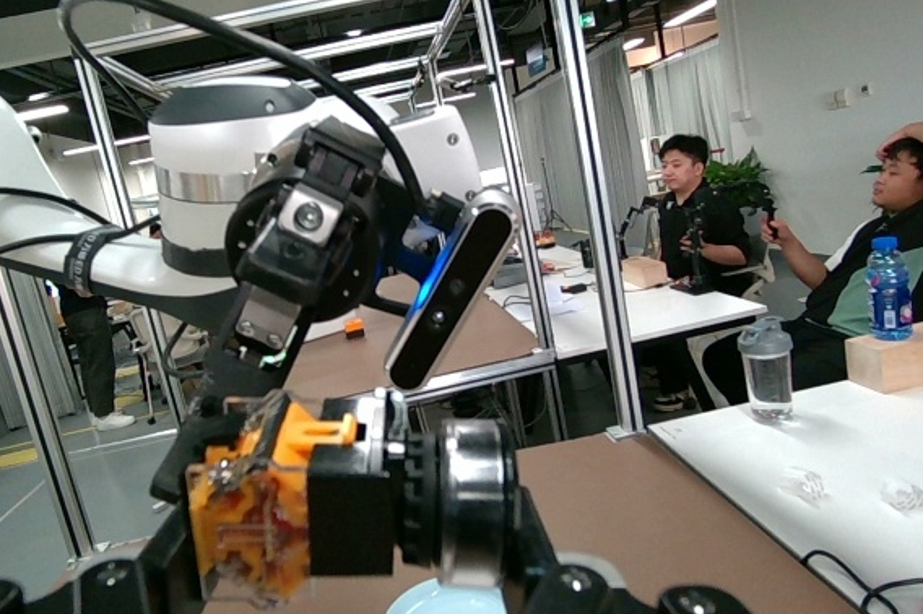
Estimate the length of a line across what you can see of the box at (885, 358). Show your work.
Physical size ≈ 10.3 cm
Edges: (882, 340), (892, 391)
Size in pixels = √((892 - 882)² + (391 - 340)²) = 52 px
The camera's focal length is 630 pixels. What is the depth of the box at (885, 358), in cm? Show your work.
Depth = focal length × physical size / size in pixels = 630 × 10.3 / 52 = 124.8 cm
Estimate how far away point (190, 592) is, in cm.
13.0
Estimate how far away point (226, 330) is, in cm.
28.8
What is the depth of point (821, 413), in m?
1.223
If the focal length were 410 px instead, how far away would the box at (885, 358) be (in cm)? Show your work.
Depth = focal length × physical size / size in pixels = 410 × 10.3 / 52 = 81.2 cm
